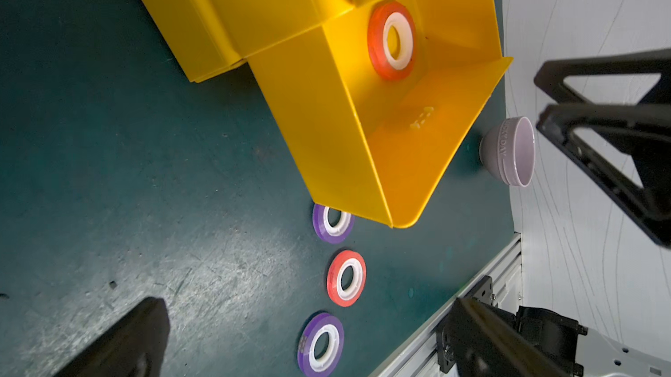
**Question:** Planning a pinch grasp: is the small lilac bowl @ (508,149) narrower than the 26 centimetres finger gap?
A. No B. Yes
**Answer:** B

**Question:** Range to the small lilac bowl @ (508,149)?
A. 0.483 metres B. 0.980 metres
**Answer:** A

